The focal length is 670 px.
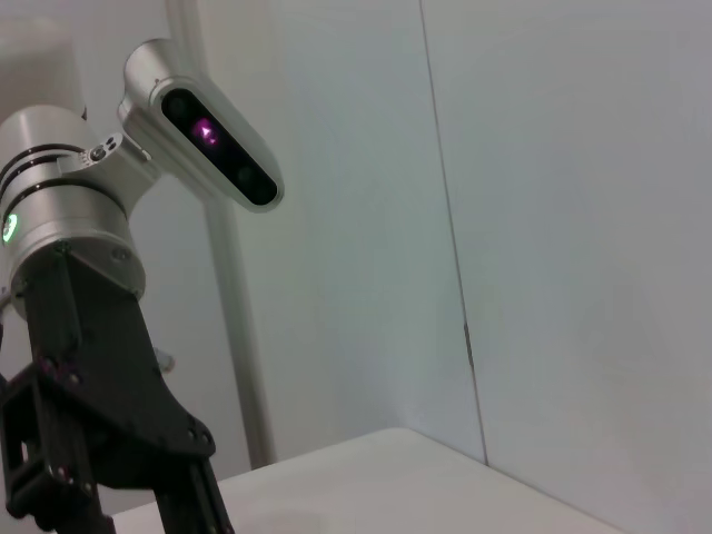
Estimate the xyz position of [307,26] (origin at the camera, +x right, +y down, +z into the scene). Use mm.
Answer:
(-70, -304, 844)

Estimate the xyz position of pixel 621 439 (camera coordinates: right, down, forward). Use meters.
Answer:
(0.197, 0.130, 0.520)

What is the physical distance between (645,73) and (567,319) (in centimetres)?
19.9

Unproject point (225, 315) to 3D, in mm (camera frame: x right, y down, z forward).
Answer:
(-304, 101, 1478)

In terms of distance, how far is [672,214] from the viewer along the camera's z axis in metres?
0.441

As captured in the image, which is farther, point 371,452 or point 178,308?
point 178,308

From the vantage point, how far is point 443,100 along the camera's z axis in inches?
24.99

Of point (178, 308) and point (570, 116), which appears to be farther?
point (178, 308)

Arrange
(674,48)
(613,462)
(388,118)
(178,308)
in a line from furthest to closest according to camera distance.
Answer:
(178,308)
(388,118)
(613,462)
(674,48)

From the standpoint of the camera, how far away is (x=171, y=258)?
4.759ft

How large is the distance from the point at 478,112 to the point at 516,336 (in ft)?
0.661

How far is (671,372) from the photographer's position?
46.7 cm

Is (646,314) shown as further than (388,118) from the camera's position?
No

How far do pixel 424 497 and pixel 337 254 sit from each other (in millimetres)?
371

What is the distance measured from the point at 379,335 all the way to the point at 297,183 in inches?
10.91

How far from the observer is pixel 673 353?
46.2 centimetres

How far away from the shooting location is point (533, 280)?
572 millimetres

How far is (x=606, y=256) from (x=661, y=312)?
0.056 meters

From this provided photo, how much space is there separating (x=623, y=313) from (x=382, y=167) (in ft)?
1.141

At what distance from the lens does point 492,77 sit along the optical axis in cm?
56.6

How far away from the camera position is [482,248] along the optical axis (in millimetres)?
626

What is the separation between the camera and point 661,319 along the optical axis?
46.6 cm

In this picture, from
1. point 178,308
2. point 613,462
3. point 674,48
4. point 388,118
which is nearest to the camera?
point 674,48
